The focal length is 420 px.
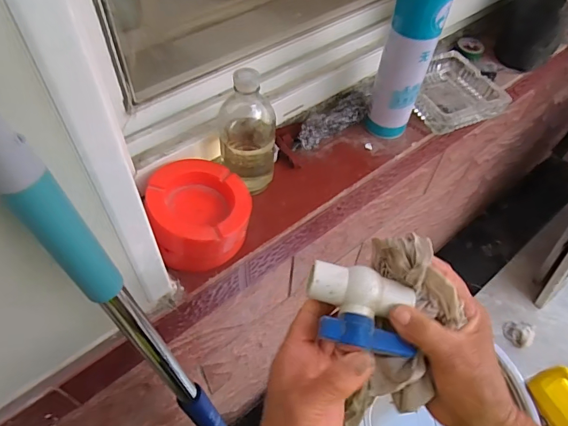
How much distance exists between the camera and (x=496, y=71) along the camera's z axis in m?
0.76

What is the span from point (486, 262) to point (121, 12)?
6.184 feet

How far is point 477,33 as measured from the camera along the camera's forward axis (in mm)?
902

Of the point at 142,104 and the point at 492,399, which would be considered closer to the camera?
the point at 492,399

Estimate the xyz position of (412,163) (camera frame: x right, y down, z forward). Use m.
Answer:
(0.216, -0.083, 0.704)

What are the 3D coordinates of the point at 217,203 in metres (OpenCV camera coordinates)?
(-0.081, -0.011, 0.511)

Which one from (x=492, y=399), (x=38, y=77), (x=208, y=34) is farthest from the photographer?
(x=208, y=34)

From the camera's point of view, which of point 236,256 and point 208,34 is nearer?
point 236,256

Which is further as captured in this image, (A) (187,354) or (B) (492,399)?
(A) (187,354)

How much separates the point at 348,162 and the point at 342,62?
0.614ft

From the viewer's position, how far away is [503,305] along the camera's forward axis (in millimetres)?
1569

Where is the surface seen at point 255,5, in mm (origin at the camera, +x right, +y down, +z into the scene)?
(-161, -1192, 2412)

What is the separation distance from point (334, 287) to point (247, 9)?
2436 mm

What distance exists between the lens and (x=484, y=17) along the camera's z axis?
873 millimetres

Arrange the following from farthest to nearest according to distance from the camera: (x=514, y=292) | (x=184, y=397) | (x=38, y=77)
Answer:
(x=514, y=292) → (x=184, y=397) → (x=38, y=77)

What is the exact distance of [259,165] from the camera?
530 mm

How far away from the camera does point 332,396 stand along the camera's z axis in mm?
254

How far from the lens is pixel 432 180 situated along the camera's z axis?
3.099ft

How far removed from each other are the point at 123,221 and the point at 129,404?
1.259ft

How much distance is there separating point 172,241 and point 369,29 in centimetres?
49.0

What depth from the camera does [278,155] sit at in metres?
0.61

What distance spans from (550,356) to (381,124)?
1340 mm

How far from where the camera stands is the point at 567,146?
6.810ft
